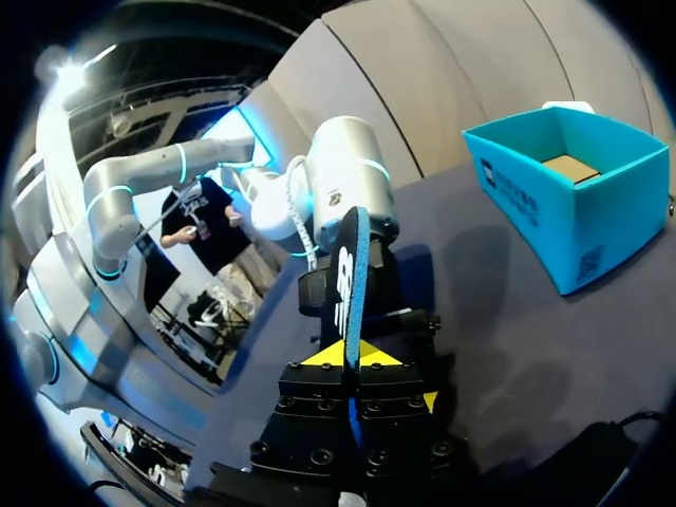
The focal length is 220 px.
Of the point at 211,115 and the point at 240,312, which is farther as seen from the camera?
the point at 211,115

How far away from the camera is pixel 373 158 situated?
246mm

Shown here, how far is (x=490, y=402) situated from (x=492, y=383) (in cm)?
2.1

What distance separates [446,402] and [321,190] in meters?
0.27

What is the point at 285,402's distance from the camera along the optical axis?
0.222ft

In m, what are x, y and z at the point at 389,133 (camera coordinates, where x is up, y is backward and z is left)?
(0.819, -1.266, -0.236)

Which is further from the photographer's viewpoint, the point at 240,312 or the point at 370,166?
the point at 240,312

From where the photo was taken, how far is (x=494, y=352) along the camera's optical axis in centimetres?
19.2

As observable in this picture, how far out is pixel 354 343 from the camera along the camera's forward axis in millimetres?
98

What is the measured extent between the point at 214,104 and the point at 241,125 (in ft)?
12.11

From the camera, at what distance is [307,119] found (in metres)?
1.52

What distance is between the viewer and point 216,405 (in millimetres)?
341

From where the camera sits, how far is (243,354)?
1.468ft

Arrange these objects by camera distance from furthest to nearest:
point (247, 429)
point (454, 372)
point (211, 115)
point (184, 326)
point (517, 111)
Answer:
point (211, 115) → point (184, 326) → point (517, 111) → point (247, 429) → point (454, 372)

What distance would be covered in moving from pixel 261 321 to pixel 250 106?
1.91 metres

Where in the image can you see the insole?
(354,269)

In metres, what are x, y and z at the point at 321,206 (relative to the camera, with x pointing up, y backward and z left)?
(0.057, -0.231, 0.033)

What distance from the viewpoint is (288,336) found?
1.367 feet
